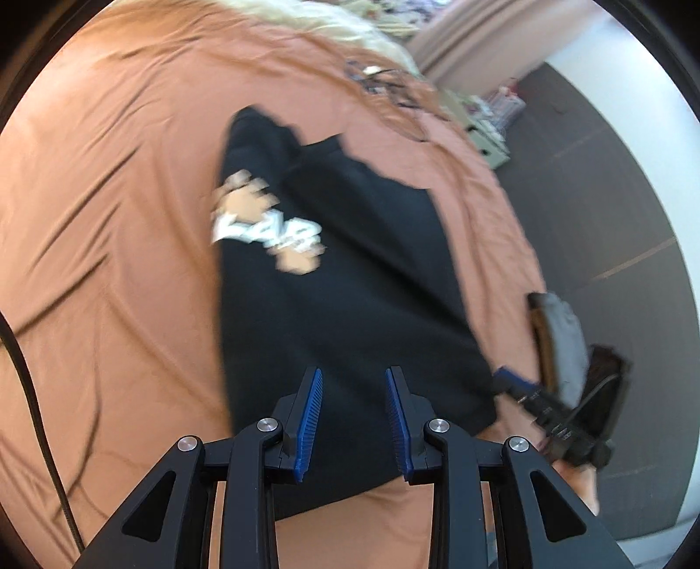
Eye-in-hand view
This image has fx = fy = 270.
Input: Find the distance between pixel (312, 103) and the camera. (Unit: millimetres)
Output: Approximately 315 mm.
Input: Find the distance between pixel (159, 186) and the camera. (Unit: millimetres)
Output: Approximately 163 mm.
Input: Find the distance between pixel (567, 257) and the camera. (Unit: millimetres)
Output: Approximately 1047 mm.
